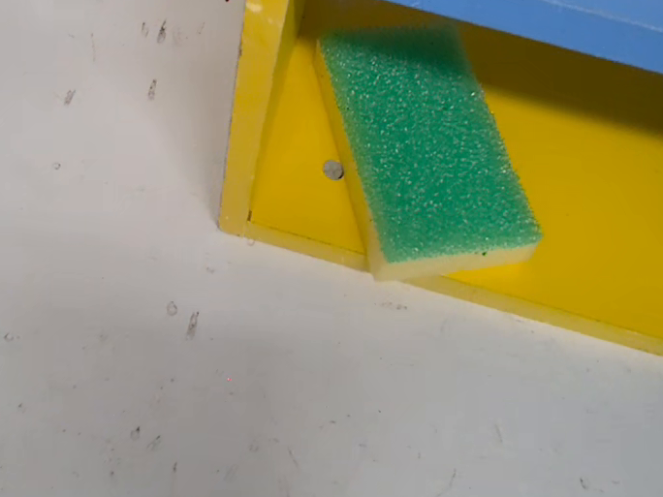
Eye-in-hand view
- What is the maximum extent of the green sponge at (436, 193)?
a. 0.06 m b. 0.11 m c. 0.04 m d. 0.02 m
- b
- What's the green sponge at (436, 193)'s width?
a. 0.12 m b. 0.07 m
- b
